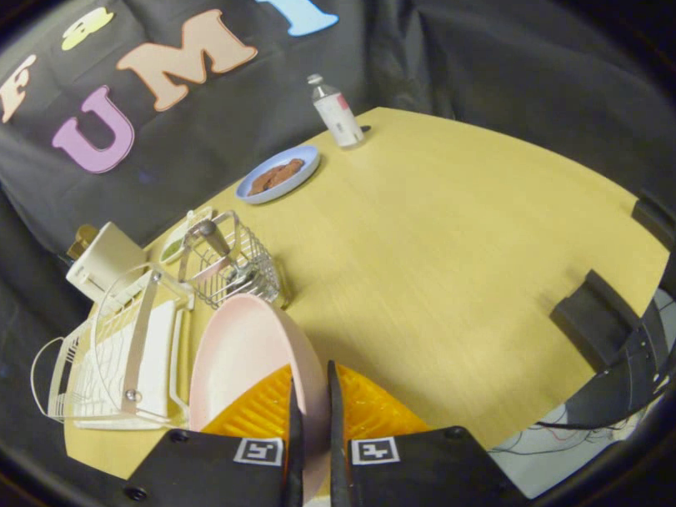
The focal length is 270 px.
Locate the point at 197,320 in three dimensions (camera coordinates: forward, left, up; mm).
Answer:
(312, 181, -100)

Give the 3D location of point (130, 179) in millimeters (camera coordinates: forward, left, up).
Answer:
(659, 658, 282)

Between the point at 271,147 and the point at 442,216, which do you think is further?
the point at 271,147

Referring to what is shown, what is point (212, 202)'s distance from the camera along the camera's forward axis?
643 mm

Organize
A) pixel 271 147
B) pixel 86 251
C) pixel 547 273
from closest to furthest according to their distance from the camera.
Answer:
pixel 547 273, pixel 86 251, pixel 271 147

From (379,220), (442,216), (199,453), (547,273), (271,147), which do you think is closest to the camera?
(199,453)

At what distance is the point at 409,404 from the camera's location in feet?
0.491

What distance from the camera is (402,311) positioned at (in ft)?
0.694

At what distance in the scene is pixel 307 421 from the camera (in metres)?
0.086

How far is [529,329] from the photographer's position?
15.3 cm

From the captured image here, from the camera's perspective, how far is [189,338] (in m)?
0.292

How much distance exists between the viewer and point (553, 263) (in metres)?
0.180

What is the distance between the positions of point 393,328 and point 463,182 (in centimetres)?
23.0

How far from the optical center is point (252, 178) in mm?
572

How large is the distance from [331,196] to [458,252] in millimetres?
226

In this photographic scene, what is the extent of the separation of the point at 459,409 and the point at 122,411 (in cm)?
25.9

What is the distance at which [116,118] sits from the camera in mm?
513

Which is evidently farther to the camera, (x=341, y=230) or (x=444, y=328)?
(x=341, y=230)

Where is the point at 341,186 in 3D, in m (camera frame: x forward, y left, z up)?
(0.412, -0.006, 0.119)

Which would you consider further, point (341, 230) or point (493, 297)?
point (341, 230)

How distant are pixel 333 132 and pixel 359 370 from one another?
468 mm

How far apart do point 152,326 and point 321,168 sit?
1.412 ft

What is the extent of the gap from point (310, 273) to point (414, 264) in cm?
11.0
